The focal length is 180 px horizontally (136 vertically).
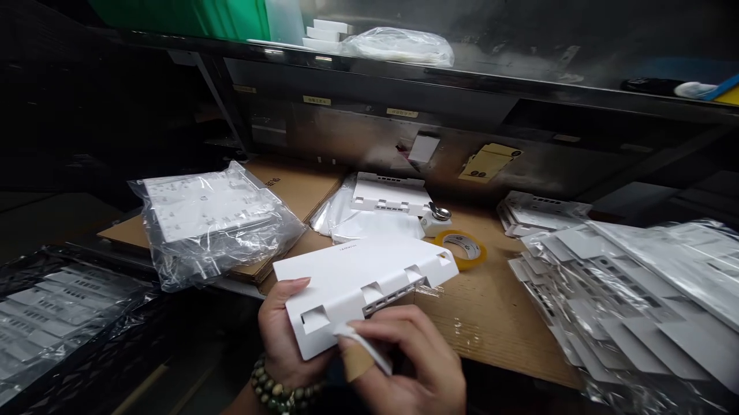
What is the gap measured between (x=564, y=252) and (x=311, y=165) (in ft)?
2.32

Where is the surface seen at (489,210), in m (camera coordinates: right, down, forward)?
(0.418, 0.007, 0.617)

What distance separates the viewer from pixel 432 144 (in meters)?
0.47

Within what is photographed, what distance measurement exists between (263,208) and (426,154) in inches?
17.24

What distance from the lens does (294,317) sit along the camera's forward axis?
6.32 inches

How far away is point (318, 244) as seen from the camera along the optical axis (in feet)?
1.38

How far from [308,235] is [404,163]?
15.18 inches

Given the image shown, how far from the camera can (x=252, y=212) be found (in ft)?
1.03

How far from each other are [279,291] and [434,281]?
18.8cm

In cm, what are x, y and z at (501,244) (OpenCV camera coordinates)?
(36.3, 12.8, 48.7)

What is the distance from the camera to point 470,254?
1.406 feet

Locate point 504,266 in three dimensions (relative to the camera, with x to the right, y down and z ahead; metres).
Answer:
(0.332, 0.183, 0.435)

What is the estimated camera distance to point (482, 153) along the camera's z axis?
476 millimetres

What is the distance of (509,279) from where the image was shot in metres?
0.41

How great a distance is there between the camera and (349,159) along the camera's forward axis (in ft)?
2.15

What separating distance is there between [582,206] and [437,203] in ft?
1.32

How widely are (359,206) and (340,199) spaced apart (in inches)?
2.84

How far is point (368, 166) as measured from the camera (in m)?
0.71
